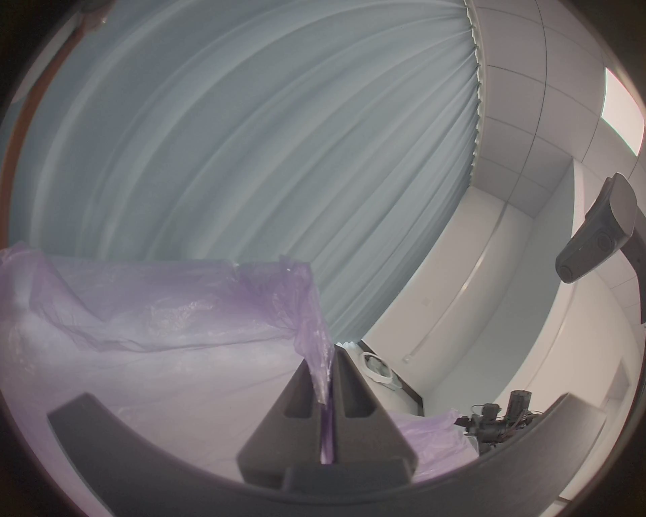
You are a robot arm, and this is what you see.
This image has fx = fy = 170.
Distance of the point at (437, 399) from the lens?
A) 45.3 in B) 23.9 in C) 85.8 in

A

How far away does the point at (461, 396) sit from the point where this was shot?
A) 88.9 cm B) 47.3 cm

A

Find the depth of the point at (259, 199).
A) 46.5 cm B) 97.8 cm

A

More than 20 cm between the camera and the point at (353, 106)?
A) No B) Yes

B

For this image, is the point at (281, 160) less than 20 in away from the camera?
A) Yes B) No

A

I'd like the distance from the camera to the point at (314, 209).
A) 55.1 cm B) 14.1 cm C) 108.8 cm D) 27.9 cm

A

